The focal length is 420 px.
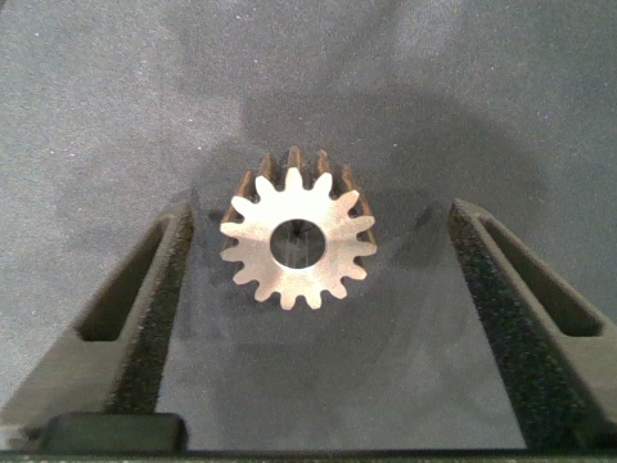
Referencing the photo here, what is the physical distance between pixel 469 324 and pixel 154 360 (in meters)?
0.114

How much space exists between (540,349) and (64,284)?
14.5 centimetres

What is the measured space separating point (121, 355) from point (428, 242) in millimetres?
102

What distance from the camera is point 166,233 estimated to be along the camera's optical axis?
0.107 metres

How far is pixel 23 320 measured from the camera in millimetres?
150

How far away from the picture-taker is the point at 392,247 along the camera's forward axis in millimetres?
141

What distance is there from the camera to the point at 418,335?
156 millimetres

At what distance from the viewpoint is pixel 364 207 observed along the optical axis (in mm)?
104

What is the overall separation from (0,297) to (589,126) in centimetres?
20.3

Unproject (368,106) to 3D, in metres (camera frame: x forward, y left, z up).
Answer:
(0.122, -0.017, 0.036)

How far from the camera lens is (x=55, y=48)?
0.369ft

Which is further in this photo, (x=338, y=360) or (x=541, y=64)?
(x=338, y=360)

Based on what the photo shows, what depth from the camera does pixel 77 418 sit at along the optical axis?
0.060 metres

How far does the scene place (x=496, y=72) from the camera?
11.9 cm

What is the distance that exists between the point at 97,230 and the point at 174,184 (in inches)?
1.28

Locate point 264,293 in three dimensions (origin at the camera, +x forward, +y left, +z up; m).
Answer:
(0.117, 0.013, -0.018)

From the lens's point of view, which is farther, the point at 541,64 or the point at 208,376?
the point at 208,376

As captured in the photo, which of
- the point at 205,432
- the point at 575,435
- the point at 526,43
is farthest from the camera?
the point at 205,432

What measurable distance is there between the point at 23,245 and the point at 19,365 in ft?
0.185

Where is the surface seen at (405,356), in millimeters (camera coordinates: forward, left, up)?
(160, -36, -47)

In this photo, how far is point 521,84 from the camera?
12.1cm

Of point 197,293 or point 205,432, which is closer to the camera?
point 197,293

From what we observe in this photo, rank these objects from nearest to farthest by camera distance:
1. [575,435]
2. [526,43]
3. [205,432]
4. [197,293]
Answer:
[575,435], [526,43], [197,293], [205,432]
